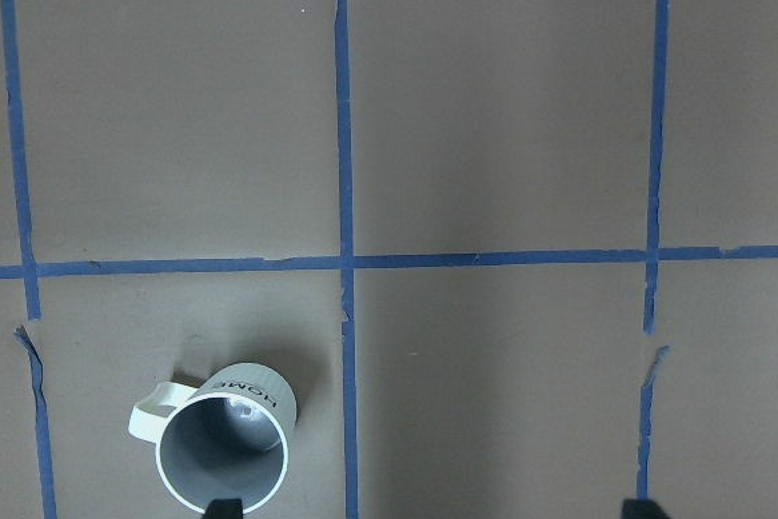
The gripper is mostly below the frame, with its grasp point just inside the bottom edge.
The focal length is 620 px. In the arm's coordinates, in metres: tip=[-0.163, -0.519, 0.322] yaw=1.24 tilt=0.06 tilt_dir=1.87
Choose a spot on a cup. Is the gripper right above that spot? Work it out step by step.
Cup: pixel (218, 434)
Spot straight below the gripper: (378, 334)
Offset right in the image: about -0.128 m
Offset up in the image: about -0.076 m
Image right, in the arm's axes = (cos(yaw), sin(yaw)) = (cos(1.24), sin(1.24)) = (0.325, 0.946)
Image up, in the arm's axes = (-sin(yaw), cos(yaw)) = (-0.946, 0.325)
Move = offset right * image right + offset up * image up = -0.128 * (0.325, 0.946) + (-0.076) * (-0.946, 0.325) = (0.030, -0.146) m
Goal = tip + move = (-0.163, -0.519) + (0.030, -0.146) = (-0.133, -0.665) m
Length of the move = sqrt(0.030^2 + (-0.146)^2) = 0.149 m
Lined up (within 0.02 m)? 0.149 >= 0.02, so no
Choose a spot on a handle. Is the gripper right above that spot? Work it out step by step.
Handle: pixel (150, 414)
Spot straight below the gripper: (378, 334)
Offset right in the image: about -0.158 m
Offset up in the image: about -0.041 m
Image right, in the arm's axes = (cos(yaw), sin(yaw)) = (cos(1.24), sin(1.24)) = (0.325, 0.946)
Image up, in the arm's axes = (-sin(yaw), cos(yaw)) = (-0.946, 0.325)
Move = offset right * image right + offset up * image up = -0.158 * (0.325, 0.946) + (-0.041) * (-0.946, 0.325) = (-0.013, -0.163) m
Goal = tip + move = (-0.163, -0.519) + (-0.013, -0.163) = (-0.176, -0.682) m
Length of the move = sqrt((-0.013)^2 + (-0.163)^2) = 0.164 m
Lined up (within 0.02 m)? 0.164 >= 0.02, so no
